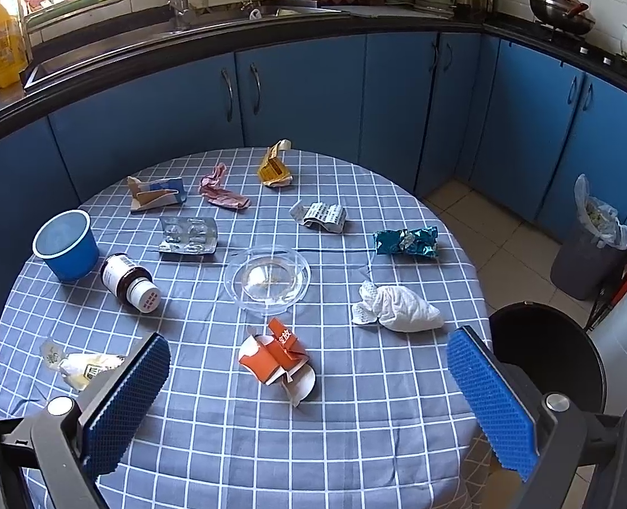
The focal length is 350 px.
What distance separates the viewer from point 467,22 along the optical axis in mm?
999

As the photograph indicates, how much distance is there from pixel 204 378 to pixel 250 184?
296mm

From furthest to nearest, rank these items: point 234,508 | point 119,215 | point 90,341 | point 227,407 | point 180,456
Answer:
point 119,215 > point 90,341 > point 227,407 > point 180,456 > point 234,508

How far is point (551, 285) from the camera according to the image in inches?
44.27

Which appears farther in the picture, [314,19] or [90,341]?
[314,19]

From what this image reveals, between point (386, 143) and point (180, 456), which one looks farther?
point (386, 143)

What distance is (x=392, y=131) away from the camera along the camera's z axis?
3.466ft

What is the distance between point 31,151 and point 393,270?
1.974ft

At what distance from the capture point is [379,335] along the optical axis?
321 millimetres

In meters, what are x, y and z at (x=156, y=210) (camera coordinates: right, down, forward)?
(-0.221, -0.060, 0.451)

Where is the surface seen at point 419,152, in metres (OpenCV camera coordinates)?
(0.406, -0.386, 1.242)

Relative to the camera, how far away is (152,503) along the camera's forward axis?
0.653 feet

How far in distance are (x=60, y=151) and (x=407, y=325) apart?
60.4cm

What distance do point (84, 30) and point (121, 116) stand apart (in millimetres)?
558

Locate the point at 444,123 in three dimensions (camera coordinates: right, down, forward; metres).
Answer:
(0.529, -0.517, 1.242)

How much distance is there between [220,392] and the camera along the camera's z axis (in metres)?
0.277

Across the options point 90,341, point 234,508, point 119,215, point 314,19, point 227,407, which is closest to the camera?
point 234,508

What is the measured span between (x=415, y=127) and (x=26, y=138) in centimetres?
114.3

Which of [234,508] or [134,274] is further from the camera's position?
[134,274]

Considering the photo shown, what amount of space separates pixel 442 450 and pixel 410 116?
3.520 feet

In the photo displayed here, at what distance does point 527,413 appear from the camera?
0.214ft

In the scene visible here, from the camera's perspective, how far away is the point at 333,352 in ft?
1.012

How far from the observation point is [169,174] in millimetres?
514
